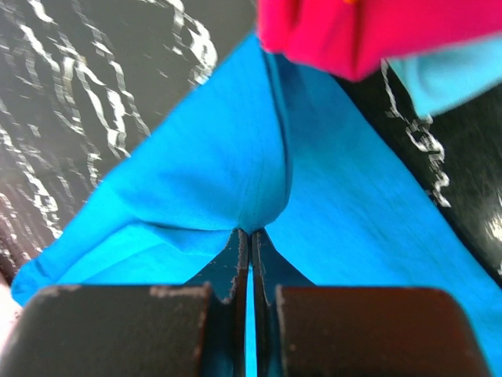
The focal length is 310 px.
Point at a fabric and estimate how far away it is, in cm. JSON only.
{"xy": [339, 37], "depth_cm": 11.3}
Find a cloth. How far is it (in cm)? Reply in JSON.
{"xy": [271, 133], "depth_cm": 18.6}
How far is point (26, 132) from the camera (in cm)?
36.0
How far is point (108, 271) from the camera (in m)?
0.374
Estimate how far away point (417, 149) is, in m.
0.155
